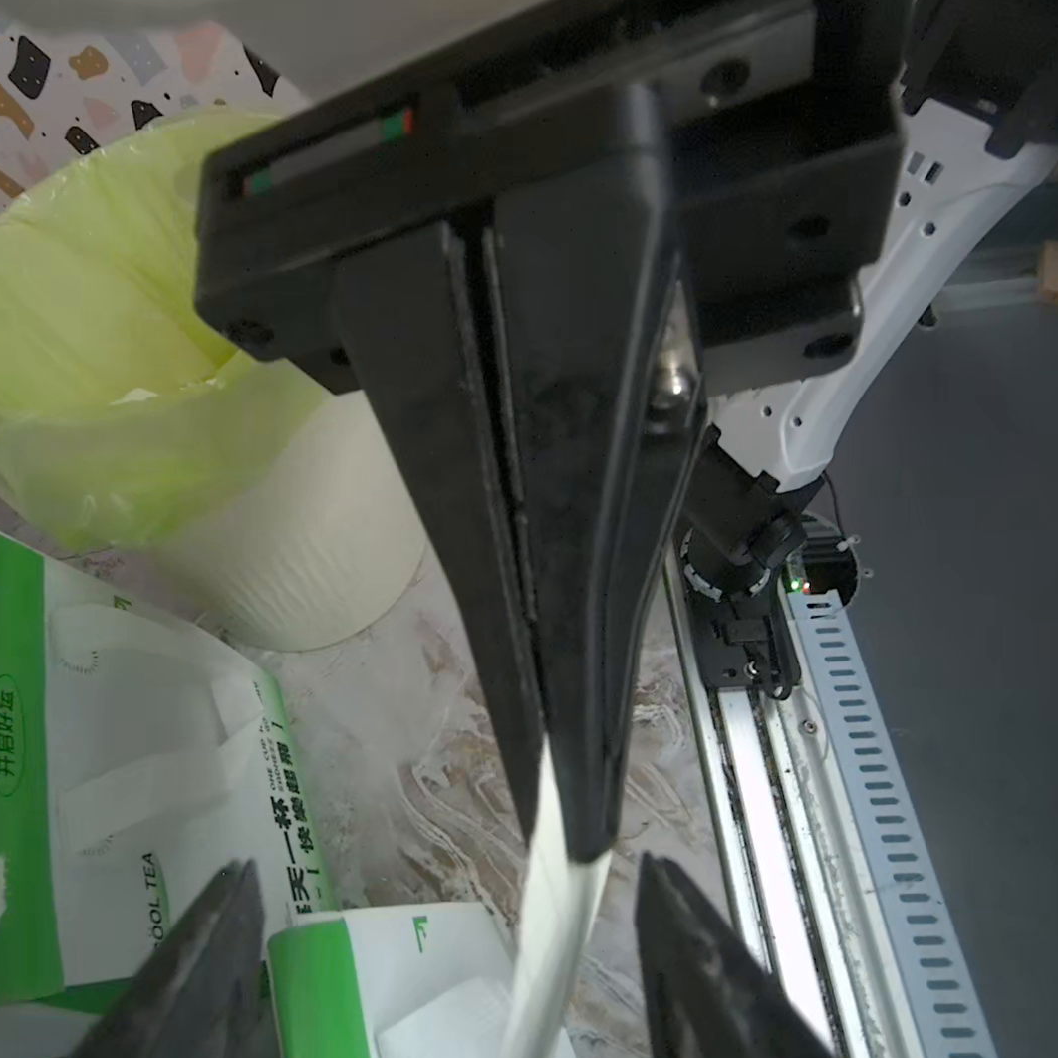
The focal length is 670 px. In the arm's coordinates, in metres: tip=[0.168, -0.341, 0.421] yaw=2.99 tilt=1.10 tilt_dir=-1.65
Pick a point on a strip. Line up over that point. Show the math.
Strip: pixel (550, 937)
Going straight down, the gripper lands at: (547, 1005)
Offset right in the image: about 0.013 m
Offset up in the image: about -0.006 m (measured in the arm's xy plane; from this camera angle, the point appears above the landing spot)
Image right, in the arm's axes = (cos(yaw), sin(yaw)) = (cos(2.99), sin(2.99)) = (-0.989, 0.151)
Image up, in the arm's axes = (-sin(yaw), cos(yaw)) = (-0.151, -0.989)
Move = offset right * image right + offset up * image up = 0.013 * (-0.989, 0.151) + (-0.006) * (-0.151, -0.989) = (-0.012, 0.008) m
Goal = tip + move = (0.168, -0.341) + (-0.012, 0.008) = (0.156, -0.333) m
Length of the move = sqrt((-0.012)^2 + 0.008^2) = 0.014 m
Lined up before moving (within 0.02 m)? 0.014 < 0.02, so yes
